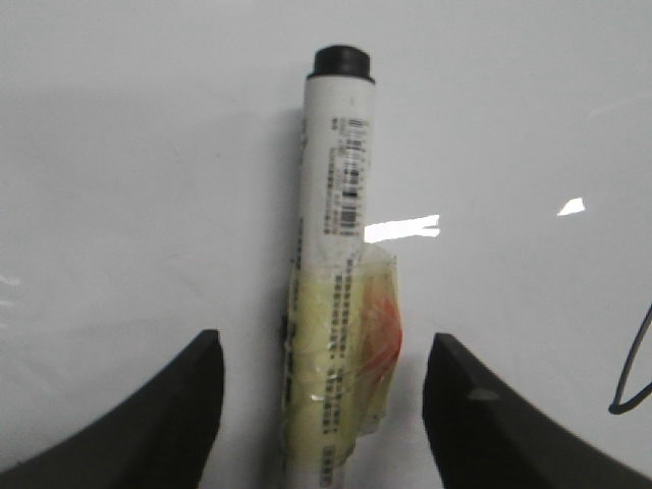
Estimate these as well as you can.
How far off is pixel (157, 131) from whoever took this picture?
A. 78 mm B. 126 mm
B.

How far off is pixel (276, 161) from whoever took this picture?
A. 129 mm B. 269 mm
A.

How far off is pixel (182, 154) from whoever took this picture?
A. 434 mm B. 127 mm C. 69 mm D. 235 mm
B.

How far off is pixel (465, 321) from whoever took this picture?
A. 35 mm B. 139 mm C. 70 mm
B.

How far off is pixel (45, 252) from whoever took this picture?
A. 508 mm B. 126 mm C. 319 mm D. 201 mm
B.

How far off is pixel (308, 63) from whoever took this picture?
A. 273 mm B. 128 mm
B.

